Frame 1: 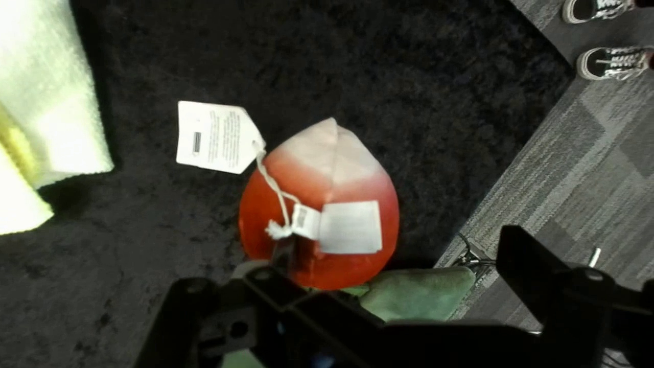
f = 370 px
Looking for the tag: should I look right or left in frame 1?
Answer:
left
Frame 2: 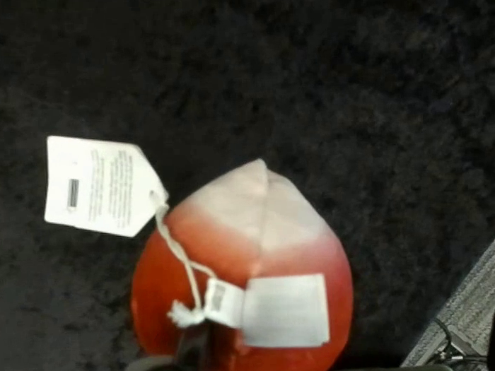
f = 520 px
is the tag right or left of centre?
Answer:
left
